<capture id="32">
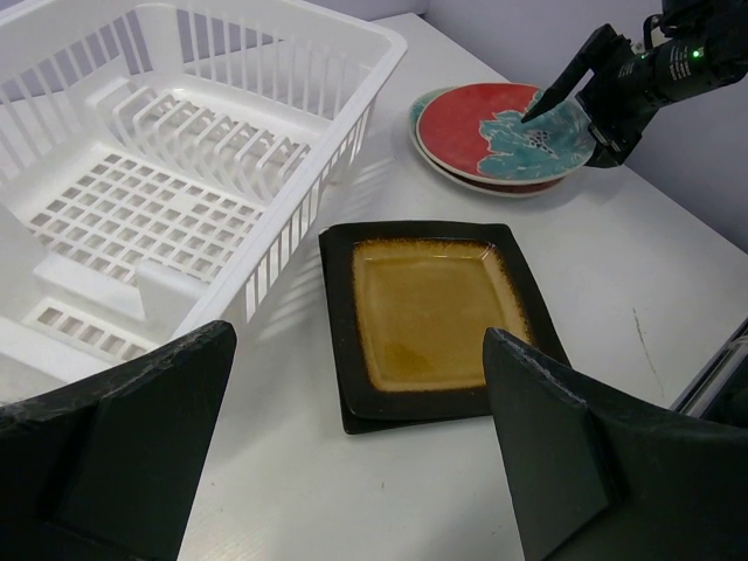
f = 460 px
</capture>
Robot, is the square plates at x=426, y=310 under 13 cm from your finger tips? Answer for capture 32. no
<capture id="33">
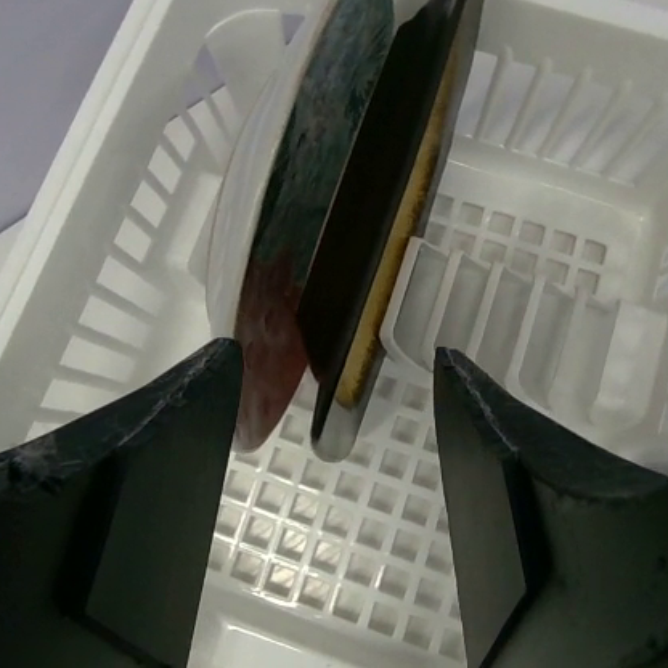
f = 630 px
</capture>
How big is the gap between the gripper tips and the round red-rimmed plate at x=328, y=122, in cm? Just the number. 8.9
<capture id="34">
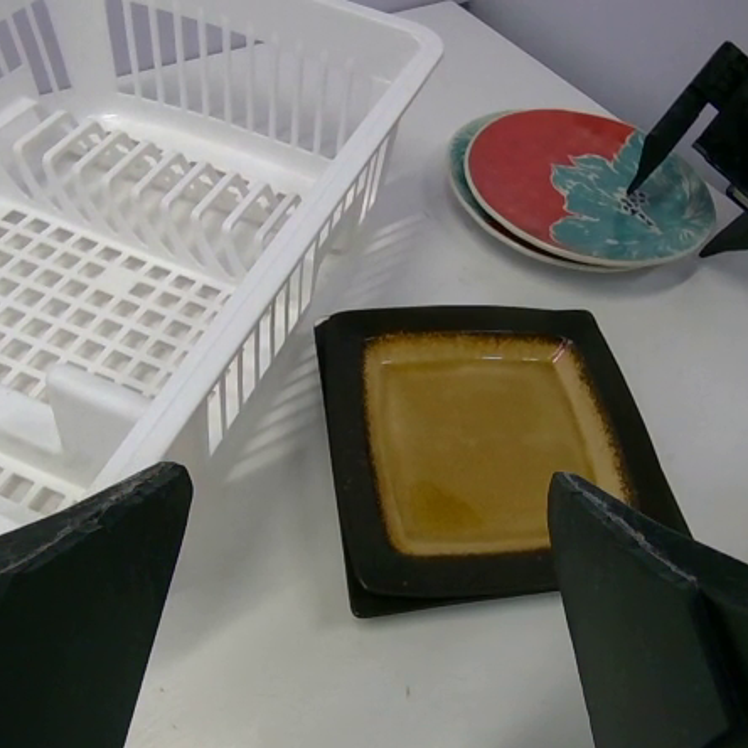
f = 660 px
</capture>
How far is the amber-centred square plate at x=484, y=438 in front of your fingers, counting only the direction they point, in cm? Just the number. 17.2
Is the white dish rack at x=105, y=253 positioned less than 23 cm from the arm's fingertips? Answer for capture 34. no
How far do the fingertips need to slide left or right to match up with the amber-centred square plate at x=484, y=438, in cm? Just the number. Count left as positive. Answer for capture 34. -6.4
